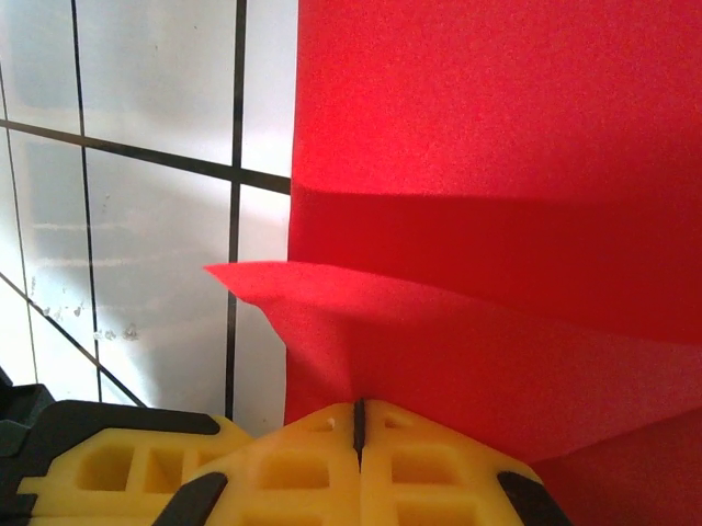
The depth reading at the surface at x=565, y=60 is 0.061 metres.
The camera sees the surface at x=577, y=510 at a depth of 0.070 metres.
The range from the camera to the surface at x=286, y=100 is 0.097 metres.
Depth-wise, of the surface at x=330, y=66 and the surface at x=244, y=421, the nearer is the surface at x=330, y=66.
